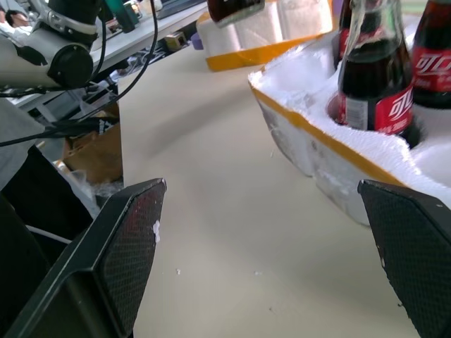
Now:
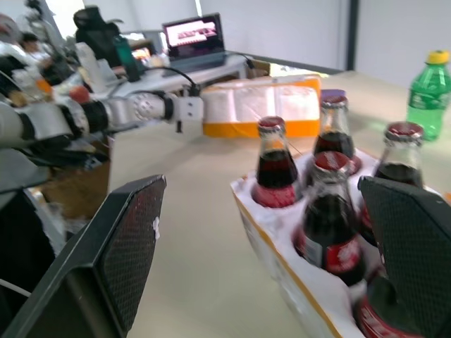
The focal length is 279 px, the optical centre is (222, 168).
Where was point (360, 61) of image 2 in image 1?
out of view
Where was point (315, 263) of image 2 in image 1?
[360, 128]
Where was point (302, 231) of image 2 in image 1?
[341, 98]
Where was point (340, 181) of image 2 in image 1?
[387, 8]
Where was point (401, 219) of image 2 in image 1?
on the gripper
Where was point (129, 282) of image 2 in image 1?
on the gripper
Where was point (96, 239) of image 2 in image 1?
on the gripper
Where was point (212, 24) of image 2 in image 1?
out of view
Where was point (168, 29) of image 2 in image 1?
out of view
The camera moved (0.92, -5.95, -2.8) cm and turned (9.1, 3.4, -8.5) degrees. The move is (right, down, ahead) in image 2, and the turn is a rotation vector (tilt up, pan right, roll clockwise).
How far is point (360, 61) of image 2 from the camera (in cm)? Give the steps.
In image 1: out of view, so can't triangulate
Estimated depth ≈ 88.2 cm
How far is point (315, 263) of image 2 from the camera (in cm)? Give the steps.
In image 1: (360, 128)
Lens distortion: small
With the camera's turn undone = (360, 128) rotated by (-9.1, -3.4, 8.5) degrees = (340, 192)
Disparity in y = 192 − 263 = -71 px
Pixels from centre = 192 − 168 = 24 px
Depth = (focal length × move down − pixels from centre × move ahead) ÷ disparity = (279 × (-5.95) − 24 × (-2.8)) ÷ (-71) = (-1660.05 − (-67.2)) ÷ (-71) = -1592.85 ÷ (-71) = 22.4 cm
